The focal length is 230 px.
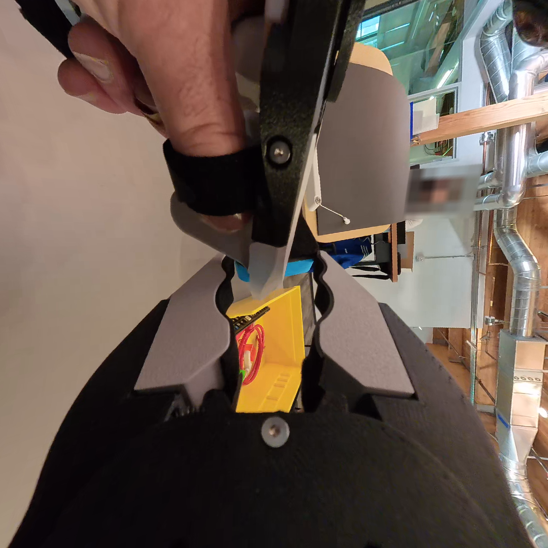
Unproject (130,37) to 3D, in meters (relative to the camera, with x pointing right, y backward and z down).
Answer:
(-0.038, -0.061, -0.063)

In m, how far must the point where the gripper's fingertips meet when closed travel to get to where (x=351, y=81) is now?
0.43

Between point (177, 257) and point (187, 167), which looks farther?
point (177, 257)

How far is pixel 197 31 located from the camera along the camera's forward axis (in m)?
0.06

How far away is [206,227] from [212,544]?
9.8cm

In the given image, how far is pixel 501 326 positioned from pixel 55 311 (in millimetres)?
4701

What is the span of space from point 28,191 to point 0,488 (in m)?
0.20

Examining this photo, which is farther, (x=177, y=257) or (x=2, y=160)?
(x=177, y=257)

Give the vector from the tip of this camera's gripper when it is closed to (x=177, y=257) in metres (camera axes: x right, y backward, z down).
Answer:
(-0.134, -0.165, -0.009)

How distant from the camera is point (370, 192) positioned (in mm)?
470

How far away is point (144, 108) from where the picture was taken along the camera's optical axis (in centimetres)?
9.6

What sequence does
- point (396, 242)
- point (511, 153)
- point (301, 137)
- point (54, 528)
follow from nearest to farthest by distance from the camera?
point (54, 528)
point (301, 137)
point (396, 242)
point (511, 153)

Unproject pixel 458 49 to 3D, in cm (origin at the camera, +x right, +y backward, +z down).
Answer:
(256.4, -319.0, -311.1)

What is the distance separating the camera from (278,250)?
0.10 meters

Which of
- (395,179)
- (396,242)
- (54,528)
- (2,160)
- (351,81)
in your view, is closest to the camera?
(54,528)

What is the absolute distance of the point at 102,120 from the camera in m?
0.23

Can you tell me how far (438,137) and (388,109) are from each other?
251.4 cm

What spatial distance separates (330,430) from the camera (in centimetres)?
5.0

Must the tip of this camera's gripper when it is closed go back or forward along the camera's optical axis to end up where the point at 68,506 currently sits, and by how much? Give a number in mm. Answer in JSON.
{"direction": "back", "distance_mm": 110}

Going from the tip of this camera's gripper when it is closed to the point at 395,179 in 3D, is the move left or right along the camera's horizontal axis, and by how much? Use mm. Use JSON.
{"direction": "right", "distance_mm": 272}

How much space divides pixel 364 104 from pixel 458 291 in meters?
4.96

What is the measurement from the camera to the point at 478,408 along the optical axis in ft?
14.71

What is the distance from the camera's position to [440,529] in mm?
38

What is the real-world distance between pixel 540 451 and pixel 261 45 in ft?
18.15

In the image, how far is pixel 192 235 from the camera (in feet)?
0.37

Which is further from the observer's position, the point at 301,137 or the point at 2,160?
the point at 2,160

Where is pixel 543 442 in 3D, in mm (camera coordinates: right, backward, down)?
(3813, -3249, 2382)
